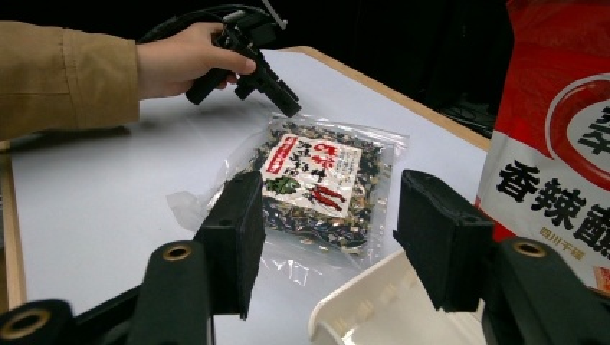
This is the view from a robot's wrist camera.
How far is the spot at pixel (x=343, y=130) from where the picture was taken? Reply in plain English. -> The spot at pixel (x=343, y=130) sits about 16.3 inches away.
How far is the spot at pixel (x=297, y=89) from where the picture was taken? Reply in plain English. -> The spot at pixel (x=297, y=89) sits about 20.8 inches away.
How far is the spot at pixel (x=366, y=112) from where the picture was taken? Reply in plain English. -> The spot at pixel (x=366, y=112) sits about 19.1 inches away.
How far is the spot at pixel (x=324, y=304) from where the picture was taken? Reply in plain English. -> The spot at pixel (x=324, y=304) sits about 7.3 inches away.
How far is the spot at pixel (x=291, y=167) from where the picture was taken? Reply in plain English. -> The spot at pixel (x=291, y=167) sits about 13.4 inches away.
